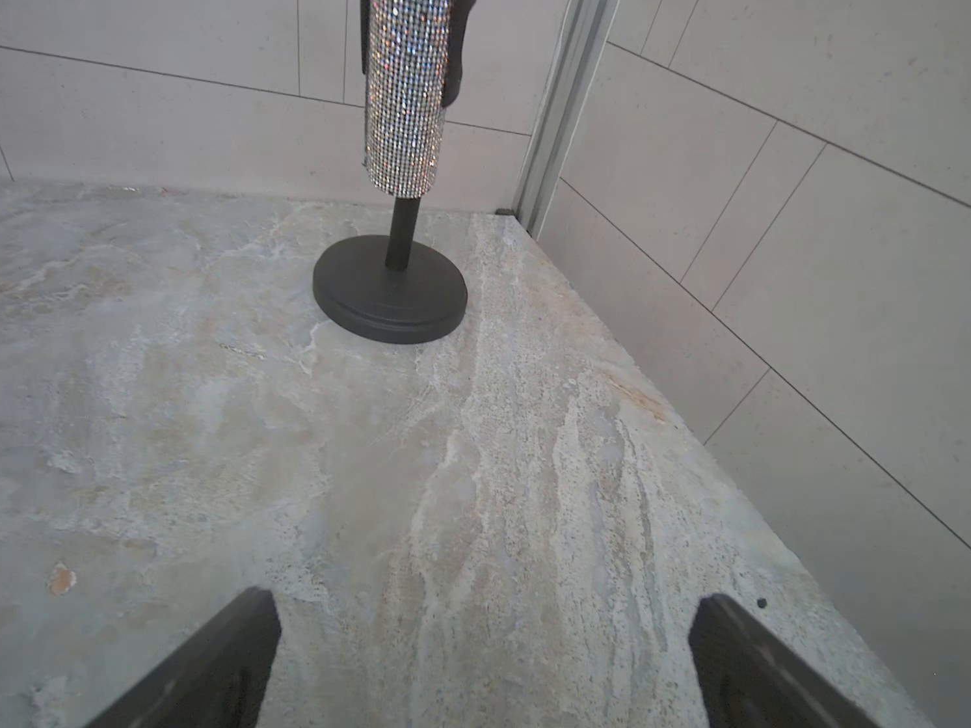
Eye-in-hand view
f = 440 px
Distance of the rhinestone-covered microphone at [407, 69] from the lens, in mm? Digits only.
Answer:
211
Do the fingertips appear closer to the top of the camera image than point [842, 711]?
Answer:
yes
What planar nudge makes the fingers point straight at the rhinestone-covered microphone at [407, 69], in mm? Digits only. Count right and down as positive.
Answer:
[-40, -108]
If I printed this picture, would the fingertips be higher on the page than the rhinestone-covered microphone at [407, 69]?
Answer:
no
